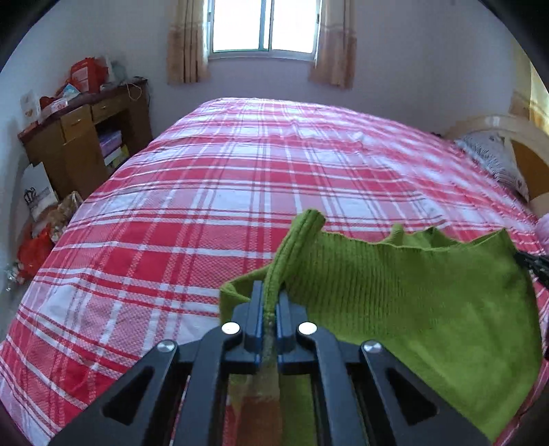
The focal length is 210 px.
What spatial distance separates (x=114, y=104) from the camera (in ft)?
3.286

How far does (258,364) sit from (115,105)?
1.778m

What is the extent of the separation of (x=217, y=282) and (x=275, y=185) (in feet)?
0.543

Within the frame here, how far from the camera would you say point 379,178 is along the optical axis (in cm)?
33.5

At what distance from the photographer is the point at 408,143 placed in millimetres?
590

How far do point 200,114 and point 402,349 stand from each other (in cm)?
79.4

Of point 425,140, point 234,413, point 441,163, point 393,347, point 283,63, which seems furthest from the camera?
point 283,63

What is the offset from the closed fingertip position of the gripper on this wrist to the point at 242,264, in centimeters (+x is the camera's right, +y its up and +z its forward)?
(-2.2, 0.8, 4.8)

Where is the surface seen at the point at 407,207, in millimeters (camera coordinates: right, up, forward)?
(217, 41, 274)

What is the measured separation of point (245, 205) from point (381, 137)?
1.916ft

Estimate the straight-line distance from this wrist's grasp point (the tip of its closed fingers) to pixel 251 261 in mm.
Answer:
54

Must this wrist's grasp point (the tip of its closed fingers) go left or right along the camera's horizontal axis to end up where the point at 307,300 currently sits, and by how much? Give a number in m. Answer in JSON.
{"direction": "right", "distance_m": 0.029}

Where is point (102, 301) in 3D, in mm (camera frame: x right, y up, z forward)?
(-141, -57, 131)

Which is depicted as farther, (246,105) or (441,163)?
(246,105)

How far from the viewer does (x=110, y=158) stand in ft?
3.848

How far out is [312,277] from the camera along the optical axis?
158 mm

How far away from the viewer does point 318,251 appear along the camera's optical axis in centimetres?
17.2

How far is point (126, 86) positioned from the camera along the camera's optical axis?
3.447 ft

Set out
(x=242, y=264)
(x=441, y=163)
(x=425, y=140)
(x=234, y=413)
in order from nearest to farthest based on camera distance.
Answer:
(x=234, y=413)
(x=242, y=264)
(x=441, y=163)
(x=425, y=140)

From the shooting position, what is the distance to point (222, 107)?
2.341 ft

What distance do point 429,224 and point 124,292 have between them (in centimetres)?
38.3

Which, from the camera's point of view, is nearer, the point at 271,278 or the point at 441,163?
the point at 271,278

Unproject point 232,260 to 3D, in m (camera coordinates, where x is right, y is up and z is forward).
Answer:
(-0.031, -0.023, 0.181)

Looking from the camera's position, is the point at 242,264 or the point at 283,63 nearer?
the point at 242,264

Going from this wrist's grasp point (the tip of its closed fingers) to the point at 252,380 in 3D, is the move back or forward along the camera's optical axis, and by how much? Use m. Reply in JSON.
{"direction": "back", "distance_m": 0.033}

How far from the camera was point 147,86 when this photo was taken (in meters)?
1.312
